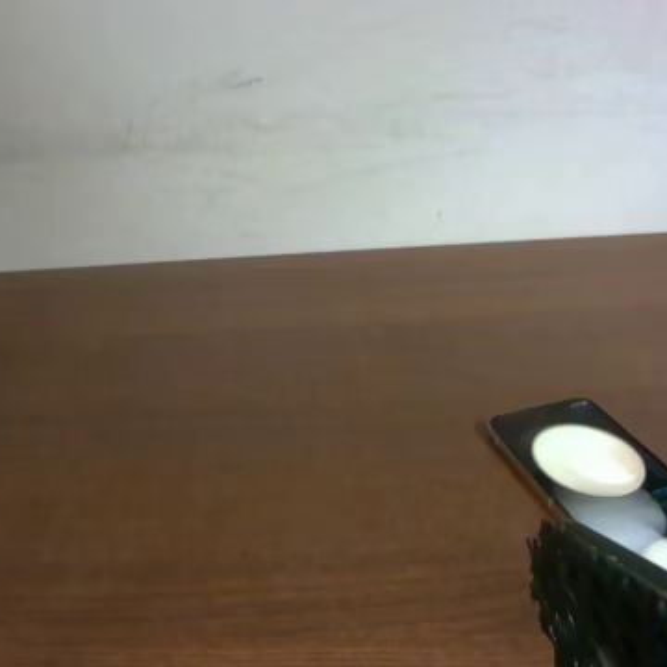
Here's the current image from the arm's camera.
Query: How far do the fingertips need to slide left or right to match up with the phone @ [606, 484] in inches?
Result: right: 7.0
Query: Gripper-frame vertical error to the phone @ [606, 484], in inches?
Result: down: 5.3
